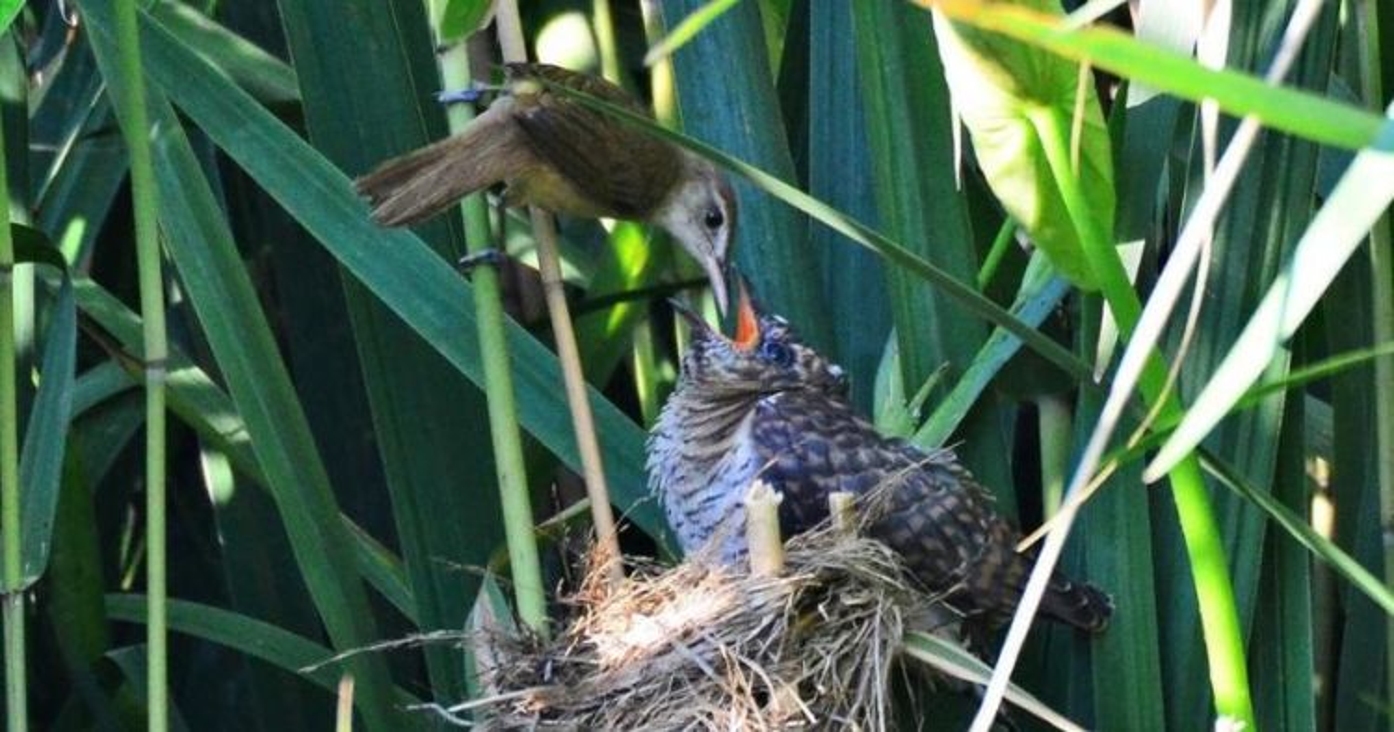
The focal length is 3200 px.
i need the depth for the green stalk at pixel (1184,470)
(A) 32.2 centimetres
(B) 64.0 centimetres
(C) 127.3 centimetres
C
